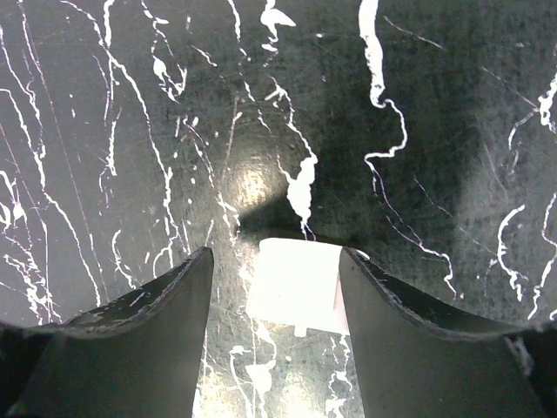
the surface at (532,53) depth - 0.12 m
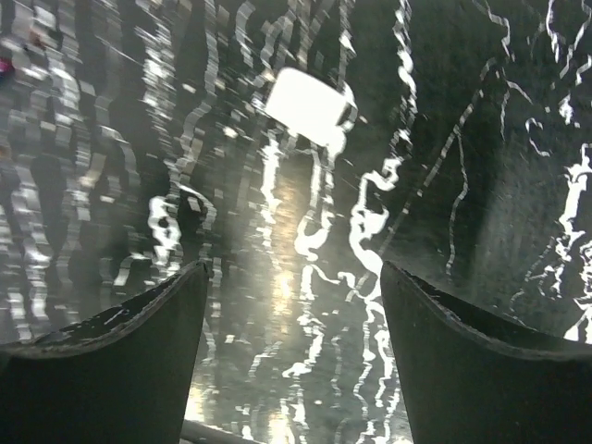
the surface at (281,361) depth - 0.29 m
